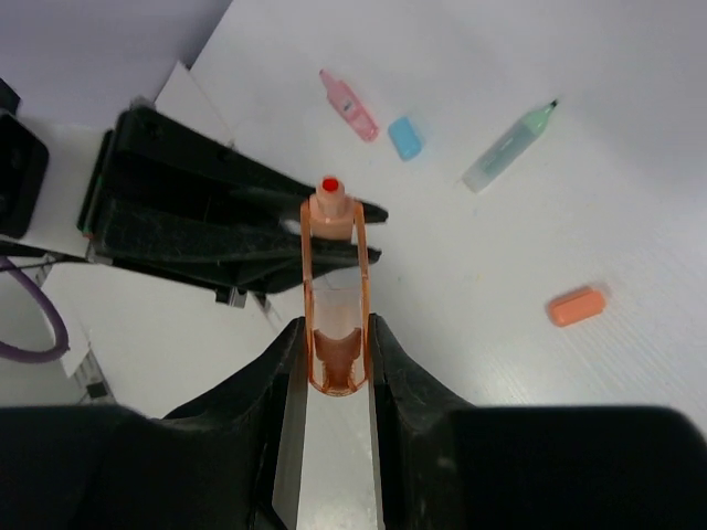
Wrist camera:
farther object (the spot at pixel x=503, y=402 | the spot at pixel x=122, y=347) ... spot at pixel x=122, y=347
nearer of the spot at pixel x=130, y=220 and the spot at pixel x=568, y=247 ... spot at pixel x=130, y=220
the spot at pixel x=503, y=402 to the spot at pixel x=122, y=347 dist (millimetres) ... 645
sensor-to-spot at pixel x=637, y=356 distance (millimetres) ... 359
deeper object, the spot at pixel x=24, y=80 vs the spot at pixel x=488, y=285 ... spot at pixel x=24, y=80
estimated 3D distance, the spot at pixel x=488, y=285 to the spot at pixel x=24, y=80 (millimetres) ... 638
